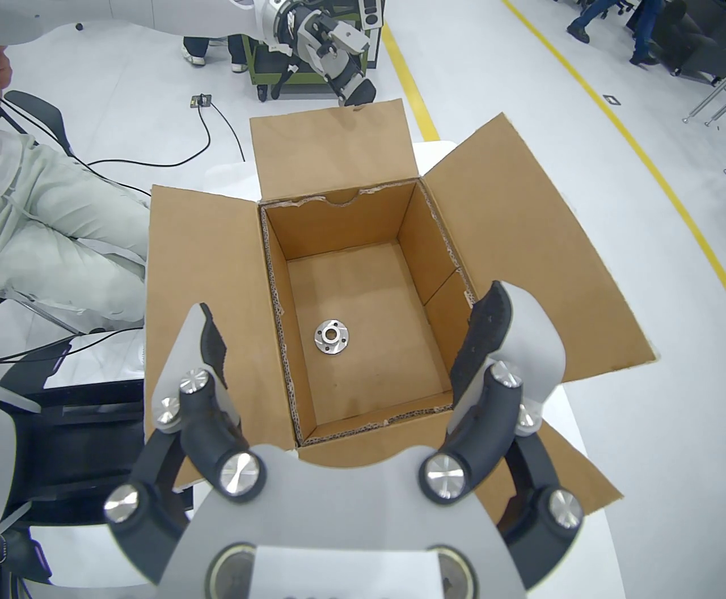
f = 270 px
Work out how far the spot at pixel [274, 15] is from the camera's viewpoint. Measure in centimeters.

About 33.2 cm from the camera.

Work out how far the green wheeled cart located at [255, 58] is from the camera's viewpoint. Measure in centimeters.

About 142.2 cm from the camera.

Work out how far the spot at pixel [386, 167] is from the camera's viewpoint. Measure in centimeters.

About 37.4 cm from the camera.

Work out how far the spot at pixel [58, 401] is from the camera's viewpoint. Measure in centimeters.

About 61.8 cm from the camera.

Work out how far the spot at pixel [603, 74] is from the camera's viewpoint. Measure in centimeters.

About 195.7 cm from the camera.

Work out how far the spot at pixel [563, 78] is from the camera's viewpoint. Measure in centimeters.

About 187.2 cm from the camera.

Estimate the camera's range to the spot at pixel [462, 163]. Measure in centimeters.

Approximately 31.9 cm.

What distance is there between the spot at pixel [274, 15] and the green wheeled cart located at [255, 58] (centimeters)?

Estimated: 148.0 cm.

